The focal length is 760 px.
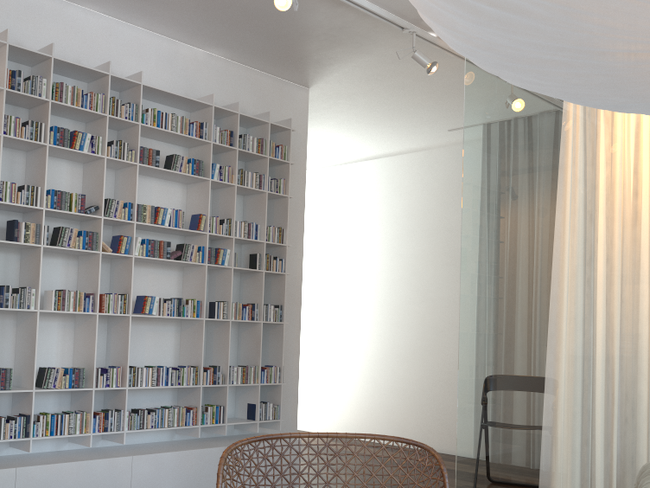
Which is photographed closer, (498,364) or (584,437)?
(584,437)

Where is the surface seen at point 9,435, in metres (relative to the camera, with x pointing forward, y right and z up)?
(3.61, -1.54, -0.93)

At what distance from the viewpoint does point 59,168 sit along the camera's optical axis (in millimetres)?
4132

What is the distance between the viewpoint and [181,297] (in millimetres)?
4682

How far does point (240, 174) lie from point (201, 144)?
31cm

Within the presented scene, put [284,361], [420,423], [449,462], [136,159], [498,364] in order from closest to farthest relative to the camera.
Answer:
[498,364], [136,159], [284,361], [449,462], [420,423]

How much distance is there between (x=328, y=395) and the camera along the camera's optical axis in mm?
7710

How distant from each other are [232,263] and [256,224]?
0.34 m

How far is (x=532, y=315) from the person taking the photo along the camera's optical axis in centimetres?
273

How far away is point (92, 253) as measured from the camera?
13.4 ft

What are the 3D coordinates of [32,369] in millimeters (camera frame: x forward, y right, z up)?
(3730, -1463, -628)

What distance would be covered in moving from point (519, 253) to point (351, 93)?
3182 millimetres

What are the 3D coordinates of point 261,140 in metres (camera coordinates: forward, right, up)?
(4.99, -0.41, 0.67)

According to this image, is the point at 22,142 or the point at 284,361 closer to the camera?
the point at 22,142

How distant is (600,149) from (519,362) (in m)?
0.78

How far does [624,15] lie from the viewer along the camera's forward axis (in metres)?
1.10

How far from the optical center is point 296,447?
485 cm

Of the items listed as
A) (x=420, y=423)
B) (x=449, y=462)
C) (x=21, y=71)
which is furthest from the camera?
(x=420, y=423)

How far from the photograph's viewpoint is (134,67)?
179 inches

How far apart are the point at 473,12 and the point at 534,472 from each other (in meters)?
1.90

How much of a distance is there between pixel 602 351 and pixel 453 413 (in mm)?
4314

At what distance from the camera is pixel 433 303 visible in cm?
698

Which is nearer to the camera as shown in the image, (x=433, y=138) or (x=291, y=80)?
(x=291, y=80)
